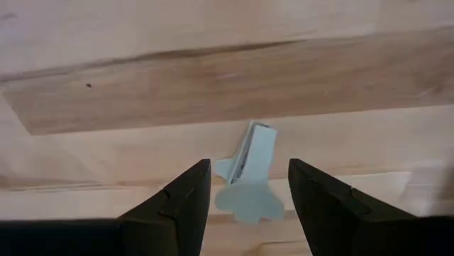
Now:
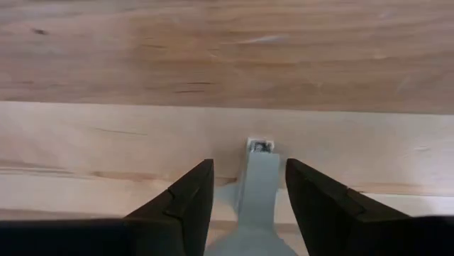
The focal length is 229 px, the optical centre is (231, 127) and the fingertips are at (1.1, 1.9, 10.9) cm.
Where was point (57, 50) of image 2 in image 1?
[98, 95]
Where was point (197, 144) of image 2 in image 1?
[202, 151]
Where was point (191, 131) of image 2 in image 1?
[198, 141]
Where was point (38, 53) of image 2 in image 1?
[86, 99]
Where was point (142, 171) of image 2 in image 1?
[158, 178]
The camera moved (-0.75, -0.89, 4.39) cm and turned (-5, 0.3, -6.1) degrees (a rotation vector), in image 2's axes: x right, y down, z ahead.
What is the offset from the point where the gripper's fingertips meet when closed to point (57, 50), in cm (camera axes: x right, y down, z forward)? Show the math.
Same point in image 1: (98, 95)
Lens distortion: small
With the camera's turn undone = (98, 95) rotated by (5, -0.3, 6.1) degrees = (99, 60)
Shift in x = 99 − 57 = 42 px
Pixels from centre = 99 − 231 = -132 px
Depth = (focal length × move right − pixels from centre × move ahead) ÷ shift = (229 × (-0.75) − (-132) × 4.39) ÷ 42 = (-171.75 − (-579.48)) ÷ 42 = 407.73 ÷ 42 = 9.7 cm
Right of the camera = (x − centre x) × depth ÷ focal length = (57 − 231) × 9.7 ÷ 229 = -7.4 cm
Down from the camera = (y − centre y) × depth ÷ focal length = (50 − 127) × 9.7 ÷ 229 = -3.3 cm
Offset = (right, down, depth) − fingertips = (-7.4, -3.3, 9.7) − (1.1, 1.9, 10.9) = (-8.5, -5.2, -1.2) cm
Would the fingertips close on that exact spot? no
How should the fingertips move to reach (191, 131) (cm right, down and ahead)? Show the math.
Same point in image 1: (198, 141)
Lens distortion: small, but the point shifts too little to triangulate reliably
Estimated depth ≈ 11.5 cm
Right of the camera = (x − centre x) × depth ÷ focal length = (191 − 231) × 11.5 ÷ 229 = -2.0 cm
Down from the camera = (y − centre y) × depth ÷ focal length = (131 − 127) × 11.5 ÷ 229 = 0.2 cm
Offset = (right, down, depth) − fingertips = (-2.0, 0.2, 11.5) − (1.1, 1.9, 10.9) = (-3.1, -1.7, 0.6) cm
Would the fingertips close on that exact spot? maybe
